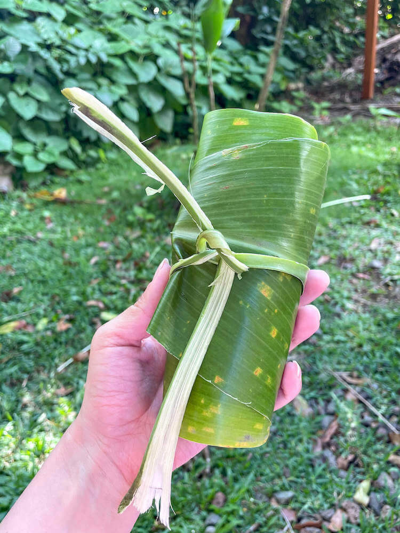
> What's farther from the viewpoint: the point at x=309, y=212 or the plant stem @ x=176, y=407?
The point at x=309, y=212
> The wrapped ti leaf package is how far from the camera? Round it.
30 centimetres
> How far does the camera sit from the point at x=251, y=172? Round it.
31 centimetres
> Check whether the distance from the camera to the point at x=256, y=317 exceeds 13 centimetres. Reply YES or NO.
YES
> Checking: how far is the point at x=176, y=307 from my camera right now? Round it.
31 centimetres
> Between the plant stem @ x=176, y=407 and the wrapped ti leaf package @ x=207, y=287, what's the distance? Round it.
7 centimetres
> If I drew a straight line from the point at x=256, y=317 to the point at x=309, y=212, how long would it be? Round it.
8 centimetres
